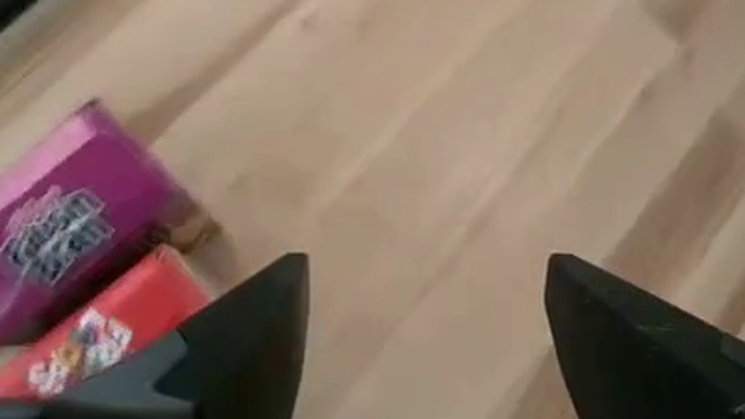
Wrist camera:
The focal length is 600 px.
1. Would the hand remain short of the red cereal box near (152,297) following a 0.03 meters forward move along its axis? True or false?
True
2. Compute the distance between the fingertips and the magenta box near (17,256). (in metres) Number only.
0.134
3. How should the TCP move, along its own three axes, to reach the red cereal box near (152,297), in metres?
left: 0.081; down: 0.042; forward: 0.064
